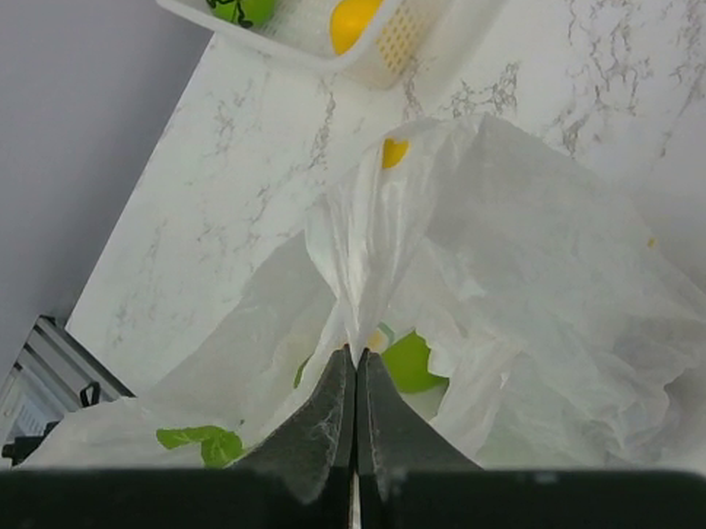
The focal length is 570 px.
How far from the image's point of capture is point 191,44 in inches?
32.41

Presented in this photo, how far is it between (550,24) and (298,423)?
1.719ft

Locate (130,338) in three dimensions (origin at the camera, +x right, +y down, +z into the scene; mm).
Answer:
(-269, 90, 692)

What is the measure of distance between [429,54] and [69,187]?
19.89 inches

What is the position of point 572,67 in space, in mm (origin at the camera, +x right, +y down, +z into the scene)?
(191, -171, 496)

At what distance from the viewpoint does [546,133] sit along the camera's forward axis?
0.492 m

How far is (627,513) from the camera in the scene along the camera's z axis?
31 millimetres

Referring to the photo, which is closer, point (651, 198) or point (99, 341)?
point (651, 198)

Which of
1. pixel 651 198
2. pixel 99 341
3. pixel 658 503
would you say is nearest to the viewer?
pixel 658 503

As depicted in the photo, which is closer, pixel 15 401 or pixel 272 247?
pixel 272 247

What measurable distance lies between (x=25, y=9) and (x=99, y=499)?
2.560 feet

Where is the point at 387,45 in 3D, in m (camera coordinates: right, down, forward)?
(0.032, -0.200, 0.528)

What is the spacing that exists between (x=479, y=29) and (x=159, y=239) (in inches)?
17.40

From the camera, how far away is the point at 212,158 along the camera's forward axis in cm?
70.5

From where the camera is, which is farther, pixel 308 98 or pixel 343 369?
pixel 308 98

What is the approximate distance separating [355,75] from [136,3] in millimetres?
388

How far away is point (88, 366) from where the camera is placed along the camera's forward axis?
0.712 metres

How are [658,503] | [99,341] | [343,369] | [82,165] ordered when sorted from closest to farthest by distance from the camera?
[658,503] → [343,369] → [99,341] → [82,165]

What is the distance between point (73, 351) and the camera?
2.415 feet

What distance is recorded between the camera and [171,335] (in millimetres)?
658

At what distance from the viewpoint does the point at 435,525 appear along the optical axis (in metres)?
0.031

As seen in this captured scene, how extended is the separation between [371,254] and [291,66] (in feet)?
1.945

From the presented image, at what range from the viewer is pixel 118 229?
0.763m
